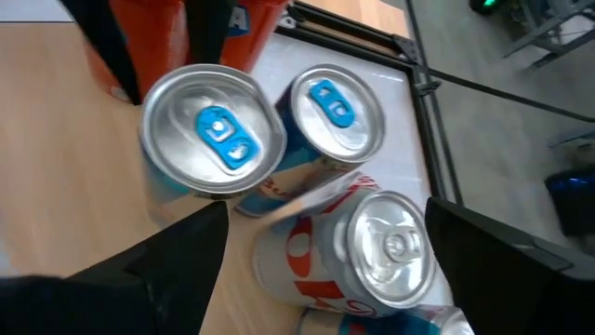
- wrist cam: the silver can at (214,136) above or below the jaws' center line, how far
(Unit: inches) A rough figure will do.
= up: 1
